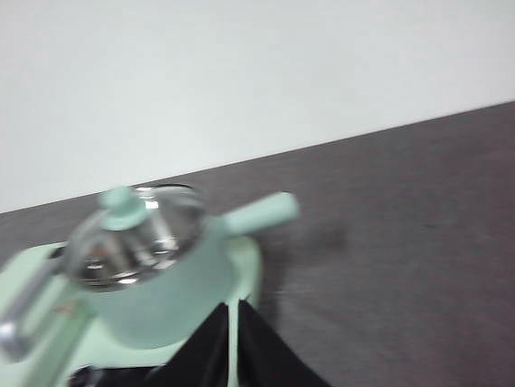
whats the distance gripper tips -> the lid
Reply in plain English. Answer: Roughly 27.9 cm.
